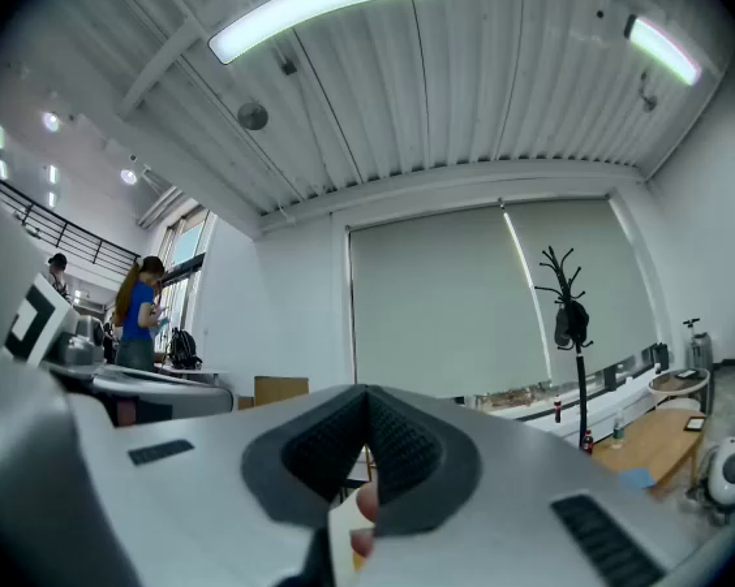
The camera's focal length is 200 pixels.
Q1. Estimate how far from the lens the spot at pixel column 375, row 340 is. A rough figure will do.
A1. About 1.8 metres.

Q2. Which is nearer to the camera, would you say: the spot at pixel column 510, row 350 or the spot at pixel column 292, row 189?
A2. The spot at pixel column 510, row 350.

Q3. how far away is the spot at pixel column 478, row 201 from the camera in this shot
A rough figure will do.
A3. About 1.8 metres.

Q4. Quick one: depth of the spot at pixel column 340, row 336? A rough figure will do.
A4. About 1.7 metres.

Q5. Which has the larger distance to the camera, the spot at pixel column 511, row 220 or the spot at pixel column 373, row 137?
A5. The spot at pixel column 511, row 220.

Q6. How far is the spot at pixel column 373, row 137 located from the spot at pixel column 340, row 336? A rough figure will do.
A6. About 1.8 metres.

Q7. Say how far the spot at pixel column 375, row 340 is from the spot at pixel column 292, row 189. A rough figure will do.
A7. About 1.9 metres.

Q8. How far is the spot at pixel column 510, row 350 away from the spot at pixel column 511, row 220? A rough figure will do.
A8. About 1.3 metres.

